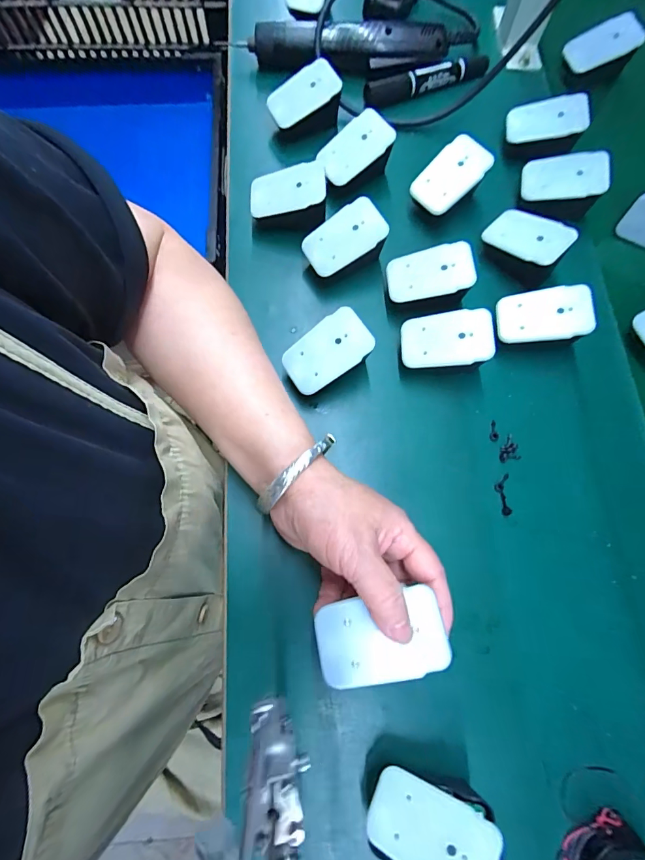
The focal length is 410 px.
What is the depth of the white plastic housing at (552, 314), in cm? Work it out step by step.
Opposite edges: (495, 319), (594, 310)
Physical size ≈ 8.0 cm
Size in pixels = √((594 - 495)² + (319 - 310)²) = 99 px
Depth = focal length × physical size / size in pixels = 410 × 8.0 / 99 = 33.1 cm
